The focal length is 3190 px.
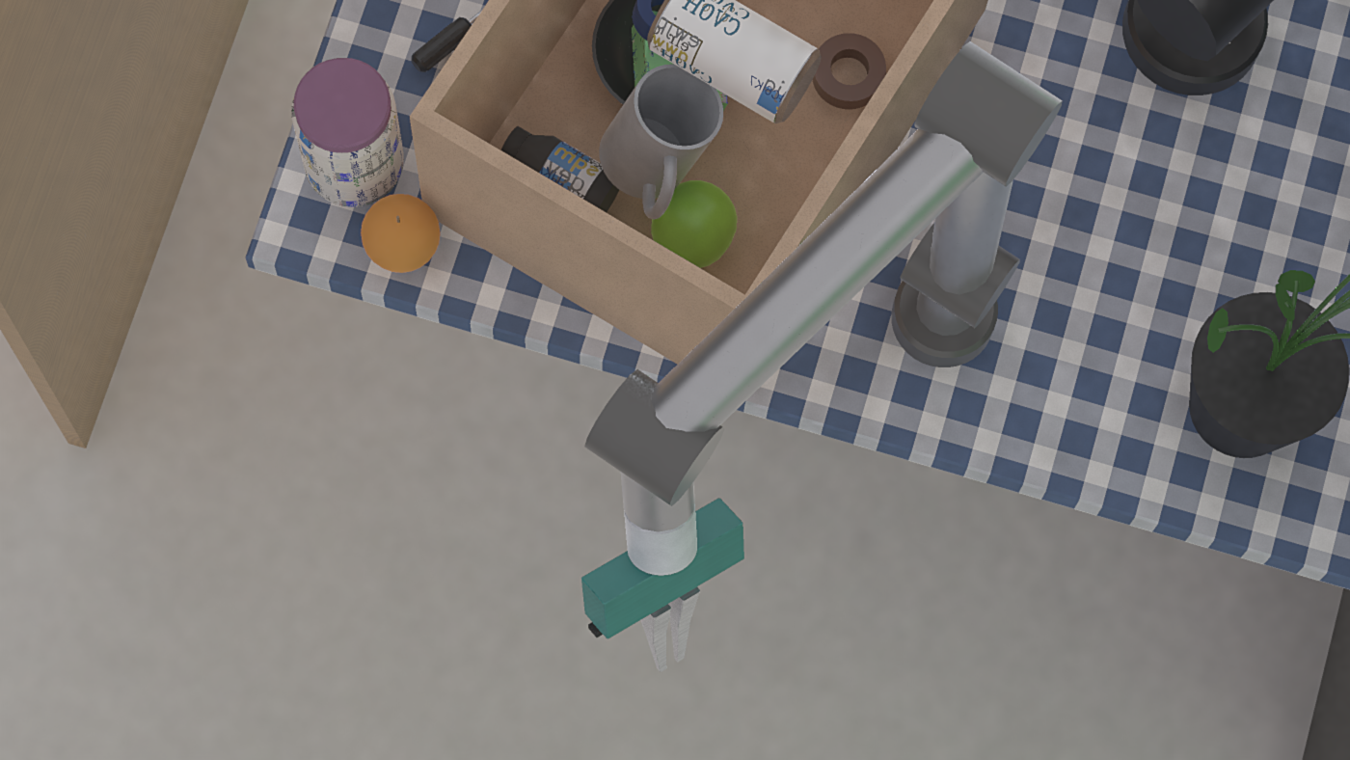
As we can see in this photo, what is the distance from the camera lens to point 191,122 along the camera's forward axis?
11.382 ft

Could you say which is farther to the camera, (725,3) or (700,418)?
(725,3)

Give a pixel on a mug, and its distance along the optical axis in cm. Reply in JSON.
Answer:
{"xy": [660, 135], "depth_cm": 256.1}

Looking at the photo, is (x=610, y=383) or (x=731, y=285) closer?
(x=731, y=285)

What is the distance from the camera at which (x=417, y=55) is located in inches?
103.30

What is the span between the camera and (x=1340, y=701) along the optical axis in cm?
323.6

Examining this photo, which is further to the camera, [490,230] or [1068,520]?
[1068,520]

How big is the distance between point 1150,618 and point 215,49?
46.68 inches

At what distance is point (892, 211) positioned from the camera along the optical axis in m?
2.010

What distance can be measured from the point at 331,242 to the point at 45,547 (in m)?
0.933

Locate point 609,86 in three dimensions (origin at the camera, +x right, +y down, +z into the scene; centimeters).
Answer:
(-5.3, -24.0, 260.5)

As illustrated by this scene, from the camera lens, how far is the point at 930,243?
7.998 feet

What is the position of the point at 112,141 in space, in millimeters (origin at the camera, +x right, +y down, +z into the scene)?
(-557, -236, 3158)

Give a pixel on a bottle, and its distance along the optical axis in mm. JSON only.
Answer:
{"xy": [562, 166], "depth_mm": 2568}

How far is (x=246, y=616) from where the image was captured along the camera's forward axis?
337.7 cm

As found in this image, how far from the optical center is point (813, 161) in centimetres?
262.3

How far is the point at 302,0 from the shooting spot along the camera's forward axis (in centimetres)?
357.6

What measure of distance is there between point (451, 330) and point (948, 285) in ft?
3.765

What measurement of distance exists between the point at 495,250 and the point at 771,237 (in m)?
0.226
